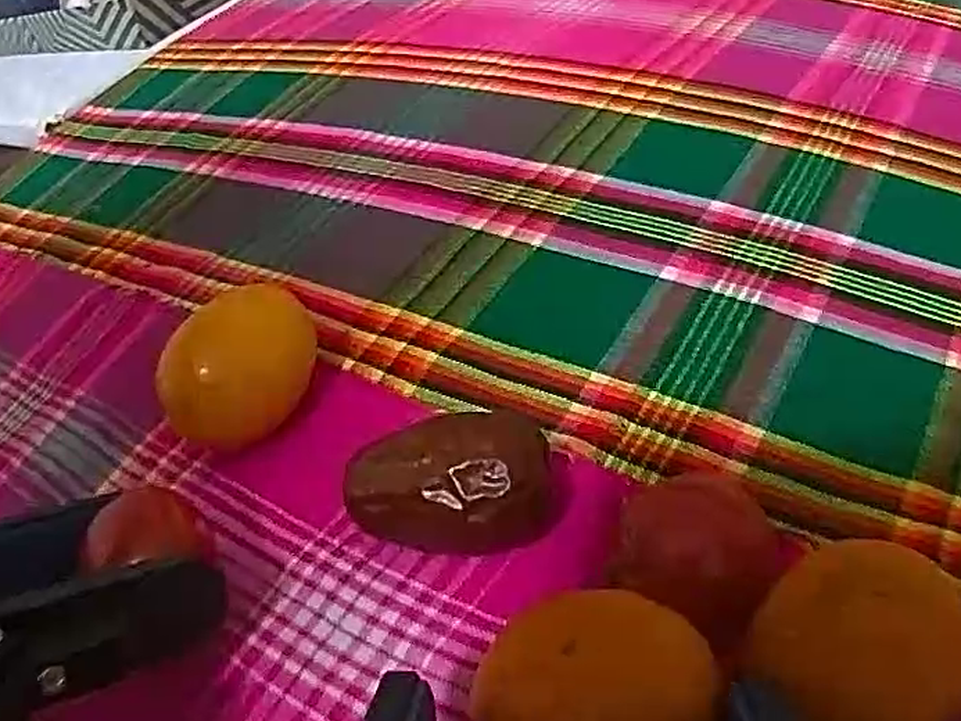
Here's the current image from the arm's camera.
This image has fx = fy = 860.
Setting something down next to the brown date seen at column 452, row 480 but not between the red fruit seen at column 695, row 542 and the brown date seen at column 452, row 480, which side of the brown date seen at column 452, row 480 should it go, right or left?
Left.
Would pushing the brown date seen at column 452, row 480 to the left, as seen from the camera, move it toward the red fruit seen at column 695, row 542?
No.
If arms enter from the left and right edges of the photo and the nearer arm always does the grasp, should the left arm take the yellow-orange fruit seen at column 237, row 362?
Yes.
